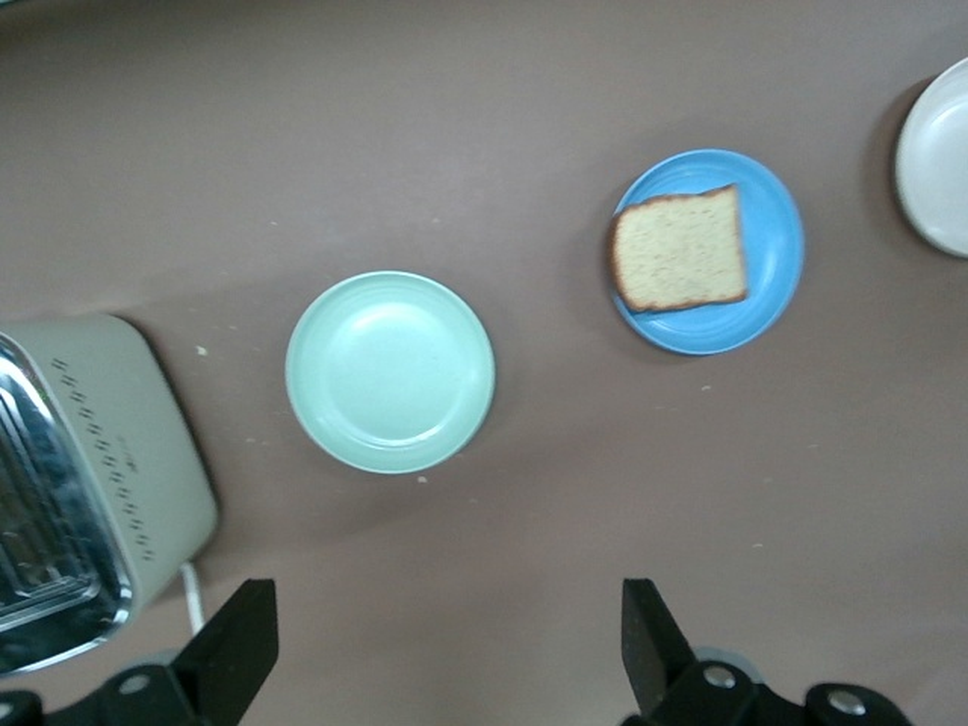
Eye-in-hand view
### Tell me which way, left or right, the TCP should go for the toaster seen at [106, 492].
Left.

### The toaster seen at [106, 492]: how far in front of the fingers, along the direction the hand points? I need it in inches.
It's 10.2 inches.

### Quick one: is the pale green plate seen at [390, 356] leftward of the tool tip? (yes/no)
yes

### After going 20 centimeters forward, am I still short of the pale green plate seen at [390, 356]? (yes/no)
yes

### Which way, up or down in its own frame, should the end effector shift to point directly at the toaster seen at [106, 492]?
It's down in the gripper's frame.

